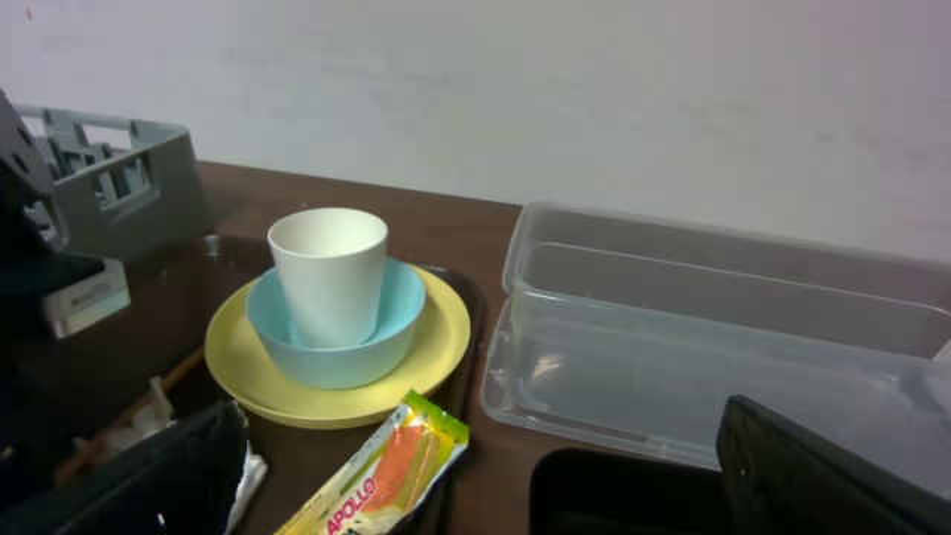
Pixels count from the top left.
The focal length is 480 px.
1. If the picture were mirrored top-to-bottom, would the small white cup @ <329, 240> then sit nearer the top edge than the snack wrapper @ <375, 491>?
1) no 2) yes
1)
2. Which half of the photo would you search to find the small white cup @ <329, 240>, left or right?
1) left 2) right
1)
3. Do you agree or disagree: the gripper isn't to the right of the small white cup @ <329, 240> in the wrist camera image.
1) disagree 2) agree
1)
